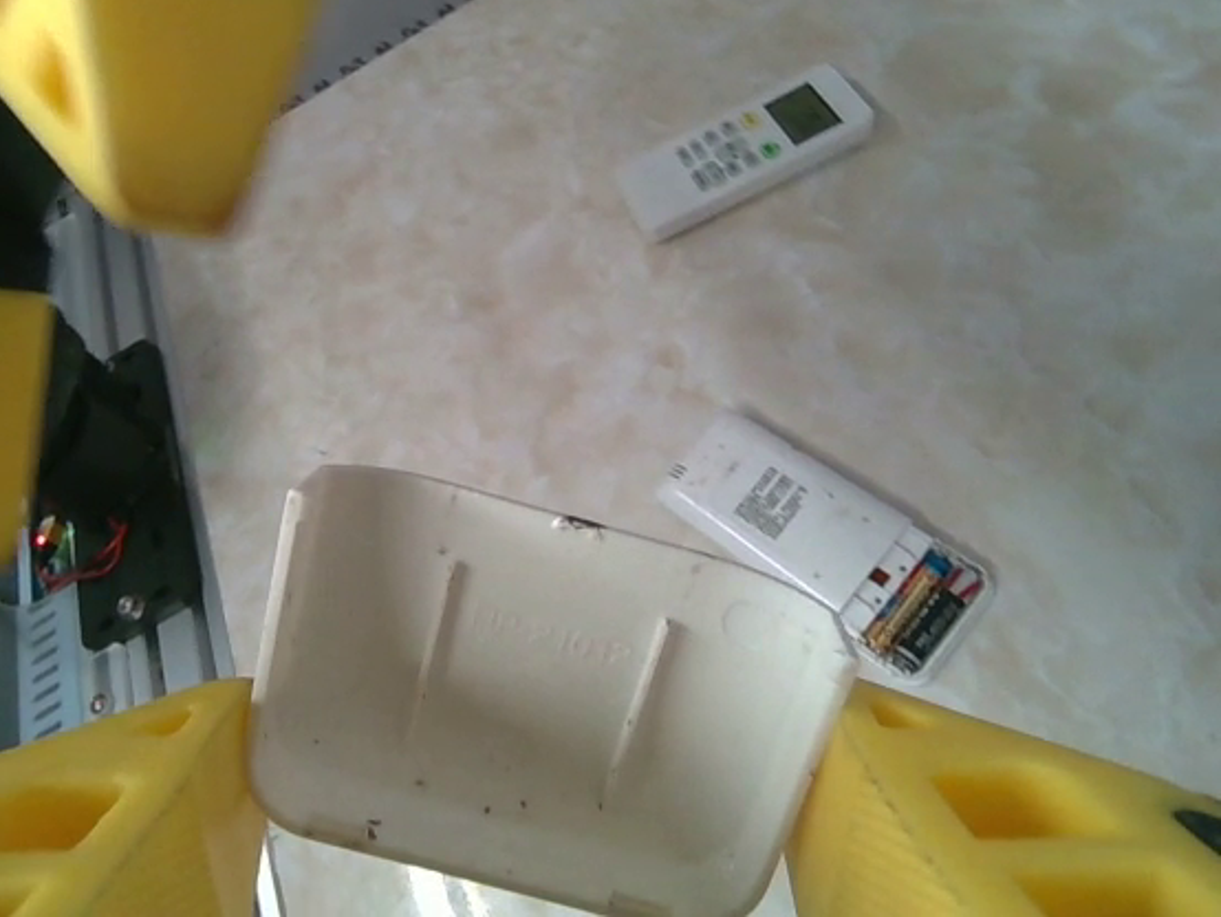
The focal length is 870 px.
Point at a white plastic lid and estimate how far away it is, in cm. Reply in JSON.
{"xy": [563, 708], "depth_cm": 8.5}
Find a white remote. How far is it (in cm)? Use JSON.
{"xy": [768, 139], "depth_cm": 45.3}
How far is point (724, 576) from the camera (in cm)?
8.4
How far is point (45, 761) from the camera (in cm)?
7.2
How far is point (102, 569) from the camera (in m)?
0.474
